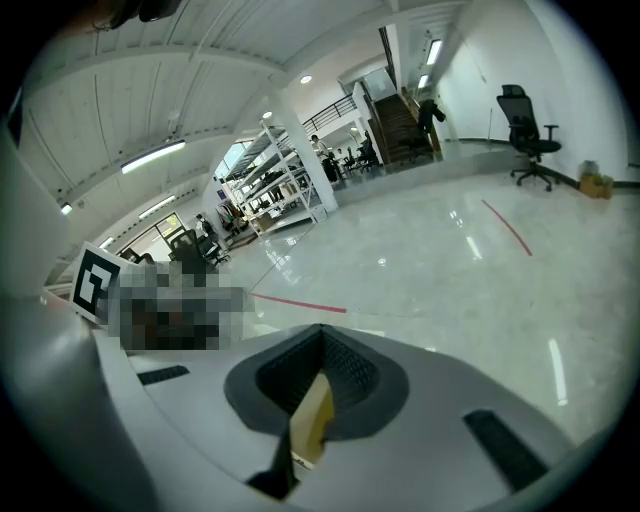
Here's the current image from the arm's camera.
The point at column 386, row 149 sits 3.22 metres from the camera.
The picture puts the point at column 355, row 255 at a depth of 1.29 metres.
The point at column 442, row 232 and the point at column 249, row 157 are 3.60 metres apart.
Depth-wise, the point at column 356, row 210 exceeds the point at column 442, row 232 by 1.29 metres.
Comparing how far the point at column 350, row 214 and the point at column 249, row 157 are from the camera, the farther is the point at column 249, row 157.
